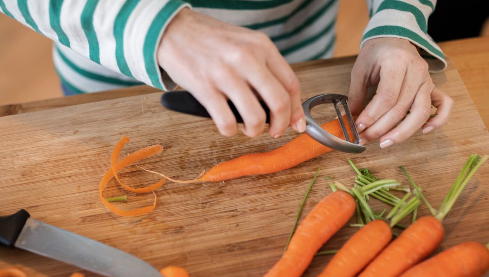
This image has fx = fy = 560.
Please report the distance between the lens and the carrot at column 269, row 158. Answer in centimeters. 52.7
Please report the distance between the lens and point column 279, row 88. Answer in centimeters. 43.2
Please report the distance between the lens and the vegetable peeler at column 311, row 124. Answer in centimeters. 47.6
